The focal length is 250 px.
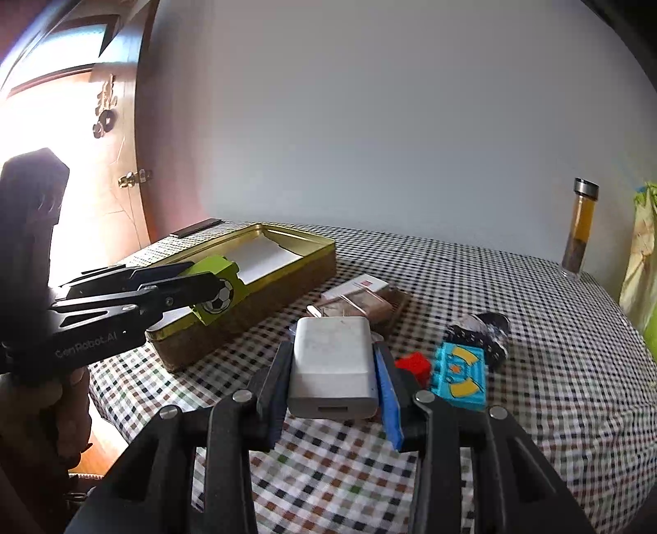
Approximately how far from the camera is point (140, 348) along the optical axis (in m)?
0.225

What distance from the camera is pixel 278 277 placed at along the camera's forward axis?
286 millimetres

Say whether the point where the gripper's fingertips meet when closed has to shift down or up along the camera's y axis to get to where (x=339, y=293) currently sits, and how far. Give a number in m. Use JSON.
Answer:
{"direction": "up", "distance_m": 0.025}

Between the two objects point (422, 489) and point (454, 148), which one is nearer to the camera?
point (422, 489)

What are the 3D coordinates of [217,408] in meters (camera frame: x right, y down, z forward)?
(-0.036, 0.040, 0.066)

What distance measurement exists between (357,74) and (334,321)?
579mm

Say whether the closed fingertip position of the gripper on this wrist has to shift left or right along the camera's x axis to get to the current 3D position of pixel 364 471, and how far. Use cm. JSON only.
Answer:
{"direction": "right", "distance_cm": 2.0}

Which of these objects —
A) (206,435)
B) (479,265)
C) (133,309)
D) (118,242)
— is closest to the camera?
(206,435)

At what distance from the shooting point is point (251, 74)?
0.502 meters

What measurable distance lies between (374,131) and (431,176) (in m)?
0.161

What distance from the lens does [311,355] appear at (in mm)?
104

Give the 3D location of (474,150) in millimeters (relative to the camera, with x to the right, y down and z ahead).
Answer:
(300, -277, 411)

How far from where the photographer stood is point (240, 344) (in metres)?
0.246

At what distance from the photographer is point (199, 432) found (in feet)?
0.200

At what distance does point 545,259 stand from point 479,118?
0.355 meters

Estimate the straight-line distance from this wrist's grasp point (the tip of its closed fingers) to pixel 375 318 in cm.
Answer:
10.7

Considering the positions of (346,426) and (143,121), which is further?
(143,121)

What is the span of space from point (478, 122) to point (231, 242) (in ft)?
1.814

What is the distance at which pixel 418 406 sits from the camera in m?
0.070

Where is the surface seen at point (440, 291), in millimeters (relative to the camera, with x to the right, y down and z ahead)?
(154, 12, 333)

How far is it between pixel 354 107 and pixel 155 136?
87.0cm

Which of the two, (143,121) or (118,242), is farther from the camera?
(118,242)

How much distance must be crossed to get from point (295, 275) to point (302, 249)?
0.123 metres

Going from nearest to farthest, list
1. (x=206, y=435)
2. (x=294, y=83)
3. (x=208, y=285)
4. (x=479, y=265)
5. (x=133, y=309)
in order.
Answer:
(x=206, y=435) < (x=133, y=309) < (x=208, y=285) < (x=479, y=265) < (x=294, y=83)

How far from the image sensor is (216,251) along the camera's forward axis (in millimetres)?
410

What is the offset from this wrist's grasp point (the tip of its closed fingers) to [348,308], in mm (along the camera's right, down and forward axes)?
(14, -13, 102)

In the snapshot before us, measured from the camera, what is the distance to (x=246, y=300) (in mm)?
257
